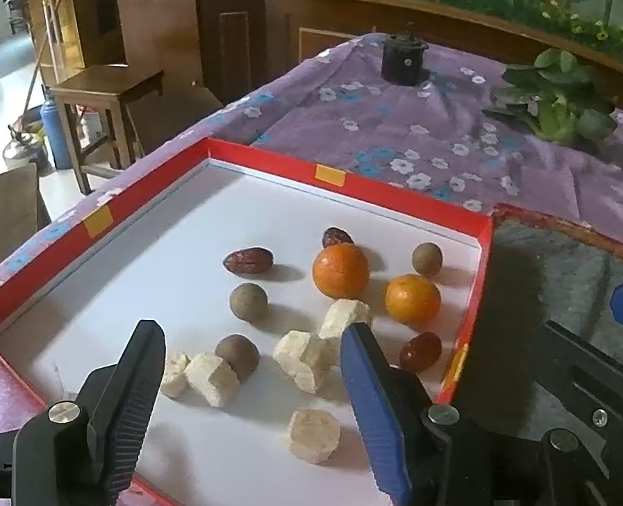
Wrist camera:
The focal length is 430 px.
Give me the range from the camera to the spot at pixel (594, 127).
41.1cm
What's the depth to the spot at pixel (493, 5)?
113.9cm
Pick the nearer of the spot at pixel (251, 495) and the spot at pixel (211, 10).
the spot at pixel (251, 495)
